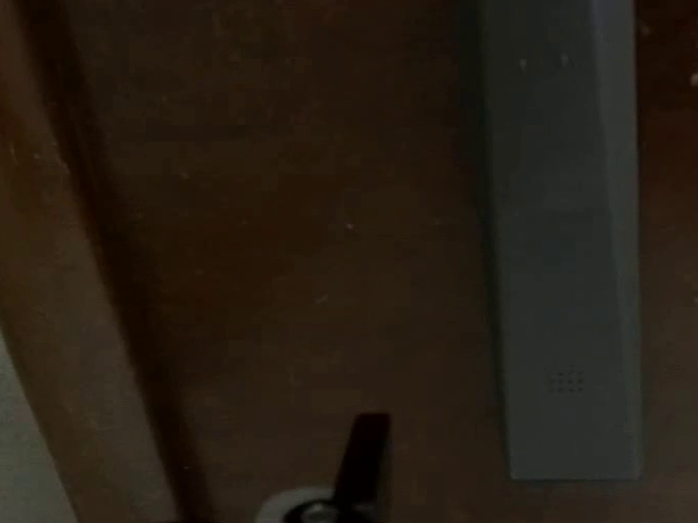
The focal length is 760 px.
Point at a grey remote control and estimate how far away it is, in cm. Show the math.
Location: (563, 254)
Edges: (491, 229), (638, 226)
Span in pixels = √((638 − 491)² + (229 − 226)²) = 147 px
Real span ≈ 4.0 cm
Depth = focal length × real span / span in pixels = 760 × 4.0 / 147 = 20.7 cm
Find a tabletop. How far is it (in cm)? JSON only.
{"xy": [299, 246], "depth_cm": 25.1}
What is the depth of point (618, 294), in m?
0.214
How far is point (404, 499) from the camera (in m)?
0.298
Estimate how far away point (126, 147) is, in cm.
24.5
